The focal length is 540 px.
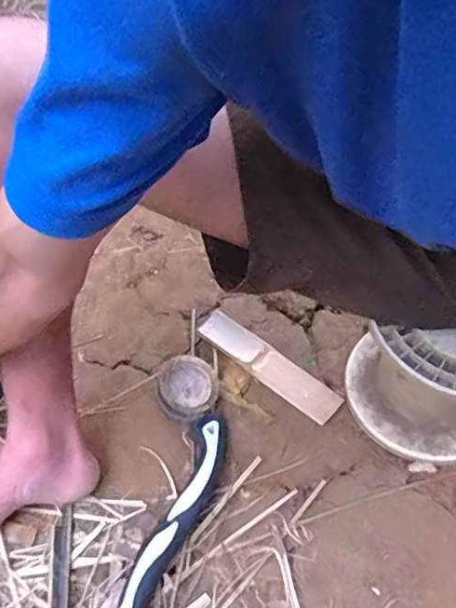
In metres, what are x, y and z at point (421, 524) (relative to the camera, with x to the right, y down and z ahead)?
(0.222, 0.257, 0.645)

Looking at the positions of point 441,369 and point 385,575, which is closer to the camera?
point 441,369

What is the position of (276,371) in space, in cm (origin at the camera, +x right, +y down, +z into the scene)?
(6.4, 9.1, 73.4)

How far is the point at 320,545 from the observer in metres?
0.63

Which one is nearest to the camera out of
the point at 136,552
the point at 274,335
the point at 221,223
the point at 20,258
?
the point at 20,258

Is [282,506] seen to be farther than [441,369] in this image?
Yes

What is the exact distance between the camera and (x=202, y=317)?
0.79 m

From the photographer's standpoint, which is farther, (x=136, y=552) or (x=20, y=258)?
(x=136, y=552)

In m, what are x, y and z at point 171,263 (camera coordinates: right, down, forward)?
(-0.090, -0.061, 0.844)

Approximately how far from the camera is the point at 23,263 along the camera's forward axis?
0.34 meters

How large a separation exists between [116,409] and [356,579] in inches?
13.86

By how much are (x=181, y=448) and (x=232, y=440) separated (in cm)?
6.6

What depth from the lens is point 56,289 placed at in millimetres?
355

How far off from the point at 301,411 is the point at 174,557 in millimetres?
241

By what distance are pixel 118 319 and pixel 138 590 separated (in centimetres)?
37.1

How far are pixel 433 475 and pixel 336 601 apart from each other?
0.622 ft

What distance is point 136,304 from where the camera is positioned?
80.1 centimetres

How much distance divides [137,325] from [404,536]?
436mm

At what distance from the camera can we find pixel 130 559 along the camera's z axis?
1.972ft

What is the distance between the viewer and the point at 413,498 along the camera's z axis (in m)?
0.66

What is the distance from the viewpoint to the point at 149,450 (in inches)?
27.14

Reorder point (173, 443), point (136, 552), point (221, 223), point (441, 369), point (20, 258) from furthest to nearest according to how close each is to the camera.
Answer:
point (173, 443) > point (136, 552) > point (441, 369) > point (221, 223) > point (20, 258)

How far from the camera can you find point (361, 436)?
70.0 centimetres
